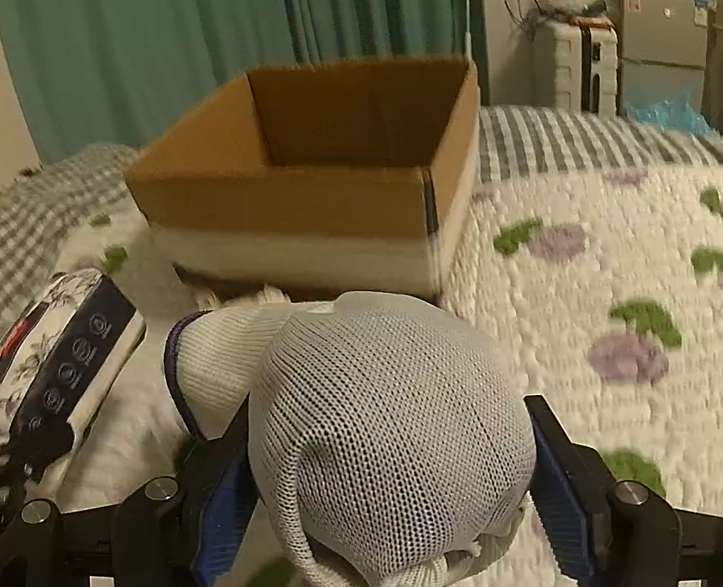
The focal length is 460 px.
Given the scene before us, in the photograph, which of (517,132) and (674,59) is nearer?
(517,132)

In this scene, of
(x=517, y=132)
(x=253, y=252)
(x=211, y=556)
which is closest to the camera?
(x=211, y=556)

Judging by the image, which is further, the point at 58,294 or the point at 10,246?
the point at 10,246

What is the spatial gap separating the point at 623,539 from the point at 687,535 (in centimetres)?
1.4

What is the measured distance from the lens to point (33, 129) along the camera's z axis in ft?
2.31

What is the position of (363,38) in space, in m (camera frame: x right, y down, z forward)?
(-0.007, -1.230, 1.967)

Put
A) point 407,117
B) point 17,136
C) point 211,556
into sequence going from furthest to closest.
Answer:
point 17,136 > point 407,117 > point 211,556

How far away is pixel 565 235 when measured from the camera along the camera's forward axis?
12.44 inches

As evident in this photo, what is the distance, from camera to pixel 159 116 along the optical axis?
116.8 centimetres

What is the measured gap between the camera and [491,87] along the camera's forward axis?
1.95 meters

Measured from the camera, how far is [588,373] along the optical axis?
22.6cm

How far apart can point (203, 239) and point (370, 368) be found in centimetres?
24.4

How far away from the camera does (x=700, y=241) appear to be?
272 millimetres

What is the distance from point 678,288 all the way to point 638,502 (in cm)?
24.2

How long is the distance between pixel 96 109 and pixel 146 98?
0.19 metres

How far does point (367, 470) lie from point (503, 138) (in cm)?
43.1

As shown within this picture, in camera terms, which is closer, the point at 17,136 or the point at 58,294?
the point at 58,294

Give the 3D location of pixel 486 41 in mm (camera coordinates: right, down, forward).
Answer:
(560, -1158, 1819)

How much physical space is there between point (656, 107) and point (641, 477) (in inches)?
61.64

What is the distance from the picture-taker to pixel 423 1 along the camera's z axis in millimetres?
1807

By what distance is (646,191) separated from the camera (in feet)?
1.07

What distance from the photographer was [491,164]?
0.41 m

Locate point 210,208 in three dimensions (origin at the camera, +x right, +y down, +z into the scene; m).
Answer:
(-0.096, -0.053, 0.275)
